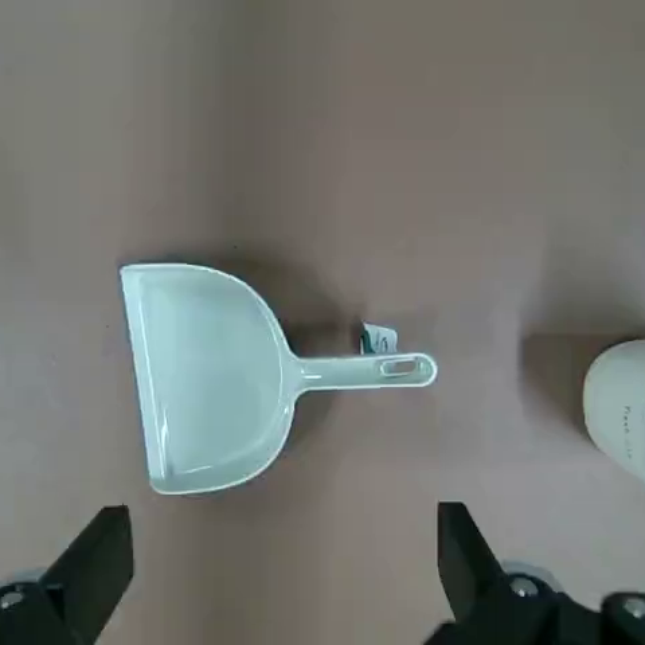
Is the gripper currently to the right of the dustpan at (214, 376), so that it must move left? Yes or no? yes
Suppose you drive the end effector forward by 60 cm. Would you still come up short of the dustpan at (214, 376)? Yes or no? no
